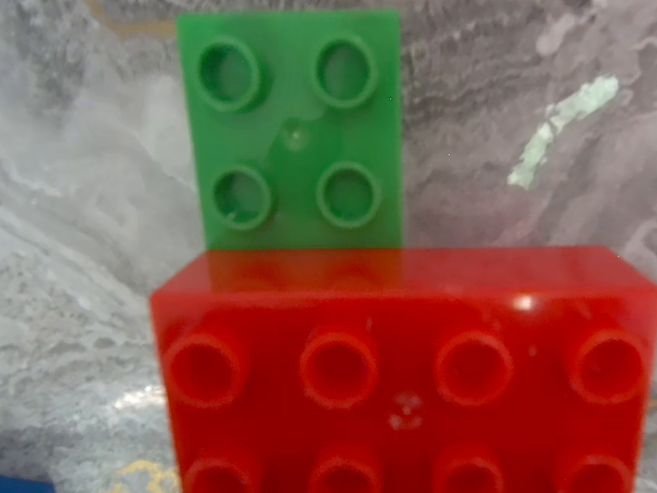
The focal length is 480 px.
Query: how far away is the spot at pixel x=623, y=432 from the camera in this shot
Report lengths in centimeters. Reply in plain English.
Result: Approximately 6.0 centimeters.
Query: What's the straight distance from the spot at pixel x=569, y=354 over to the spot at pixel x=541, y=118, in centimeters? Reply in plain English.
Result: 4.6 centimeters
Query: Am I right that the spot at pixel x=569, y=354 is closer to the camera than the spot at pixel x=541, y=118, or not? Return a boolean.
Result: true
Query: How far does the spot at pixel x=261, y=130 sit from the spot at pixel x=225, y=328, in centimeters? Reply in plain English.
Result: Around 2.7 centimeters.
Query: the depth at the spot at pixel x=261, y=130, in centimeters? Reply in plain English.
Result: Close to 7.3 centimeters.
Query: What's the difference between how far the spot at pixel x=38, y=69 is and how far the spot at pixel x=225, y=328 is from the camera, in centimeters? Reply in plain English.
Result: 3.5 centimeters behind.
Query: At what distance from the camera does the spot at pixel x=554, y=72 appear, in centimeters? Reply in plain English.
Result: The camera is 8.4 centimeters from the spot at pixel x=554, y=72.
